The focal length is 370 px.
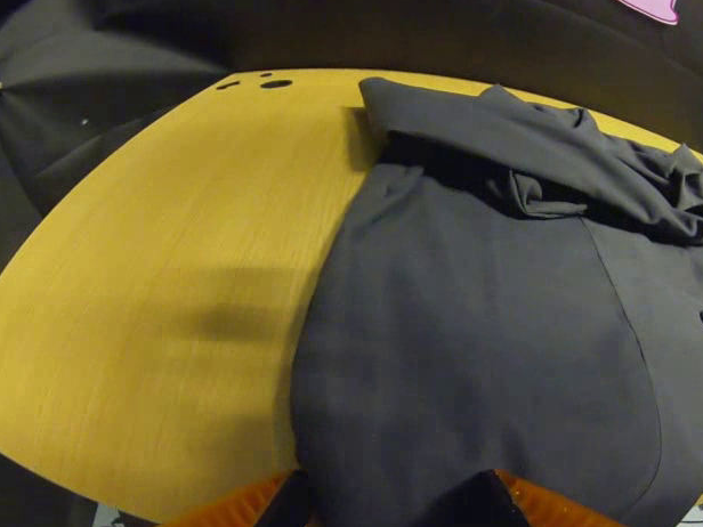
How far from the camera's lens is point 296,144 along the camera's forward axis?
0.359m

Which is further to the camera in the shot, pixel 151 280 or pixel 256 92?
pixel 256 92

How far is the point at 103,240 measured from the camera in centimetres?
25.6

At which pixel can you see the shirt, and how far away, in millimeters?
(515, 335), 182 millimeters

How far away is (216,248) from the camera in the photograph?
238mm

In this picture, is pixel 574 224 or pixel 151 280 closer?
pixel 151 280

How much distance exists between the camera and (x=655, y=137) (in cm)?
53.8

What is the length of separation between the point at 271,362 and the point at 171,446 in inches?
2.77

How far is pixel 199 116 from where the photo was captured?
1.488 ft

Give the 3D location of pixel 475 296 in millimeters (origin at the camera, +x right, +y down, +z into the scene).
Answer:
(72, 20, 203)

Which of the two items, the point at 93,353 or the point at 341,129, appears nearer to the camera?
the point at 93,353

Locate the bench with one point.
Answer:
[150, 291]

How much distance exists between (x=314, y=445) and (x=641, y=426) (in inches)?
6.88

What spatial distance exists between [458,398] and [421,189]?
7.47 inches

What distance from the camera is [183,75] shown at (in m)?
0.605

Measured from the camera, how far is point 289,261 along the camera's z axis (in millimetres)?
226

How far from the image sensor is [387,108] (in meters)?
0.300

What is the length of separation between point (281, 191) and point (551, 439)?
0.269 metres

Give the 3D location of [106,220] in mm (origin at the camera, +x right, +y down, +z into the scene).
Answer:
(-222, -54, 276)
